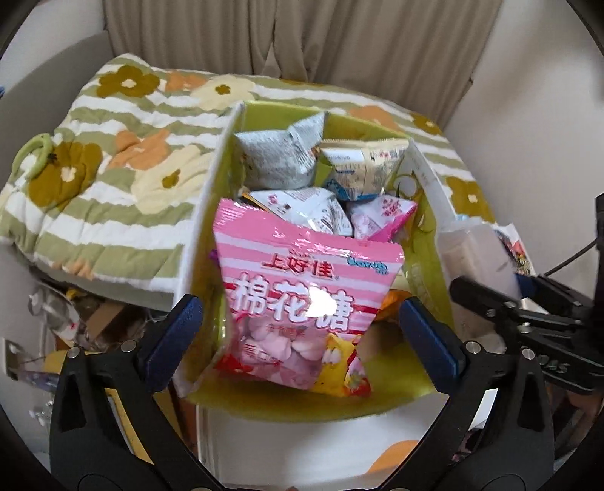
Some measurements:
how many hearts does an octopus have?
three
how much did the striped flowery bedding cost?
i can't tell what the bedding cost from a photo.
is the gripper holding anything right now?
no, its jaws look open and it doesn't seem to be holding anything.
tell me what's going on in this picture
a black gripper with dark blue pads is reaching toward a yellow-green bin of packaged snacks, with a flower-patterned bed and beige curtains behind it.
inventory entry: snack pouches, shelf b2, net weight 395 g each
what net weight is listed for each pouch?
395 g
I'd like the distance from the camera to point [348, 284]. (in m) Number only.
0.110
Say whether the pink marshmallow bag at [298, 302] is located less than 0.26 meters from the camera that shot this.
yes
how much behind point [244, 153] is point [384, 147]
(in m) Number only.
0.033
